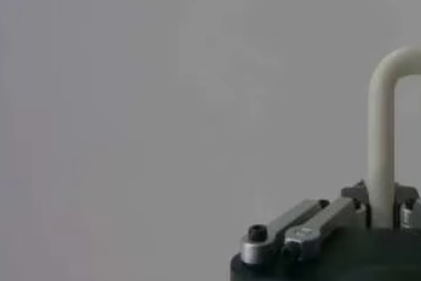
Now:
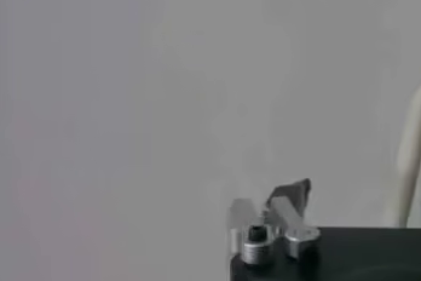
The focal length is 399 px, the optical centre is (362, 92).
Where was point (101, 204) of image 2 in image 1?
out of view
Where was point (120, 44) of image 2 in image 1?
[72, 127]
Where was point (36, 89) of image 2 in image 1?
[11, 208]
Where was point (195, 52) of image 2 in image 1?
[151, 101]
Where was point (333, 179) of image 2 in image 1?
[350, 170]
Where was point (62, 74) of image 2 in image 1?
[29, 183]
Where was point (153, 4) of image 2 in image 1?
[85, 71]
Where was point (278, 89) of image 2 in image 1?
[253, 101]
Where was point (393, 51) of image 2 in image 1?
[357, 7]
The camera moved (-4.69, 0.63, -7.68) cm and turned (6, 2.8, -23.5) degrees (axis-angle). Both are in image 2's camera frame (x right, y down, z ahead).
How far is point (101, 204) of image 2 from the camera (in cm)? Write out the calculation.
Same point in image 1: out of view, so can't triangulate
Depth by eye: about 52.8 cm
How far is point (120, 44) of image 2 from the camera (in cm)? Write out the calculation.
Same point in image 1: (72, 127)
Lens distortion: too large to triangulate
Depth by eye: about 56.4 cm
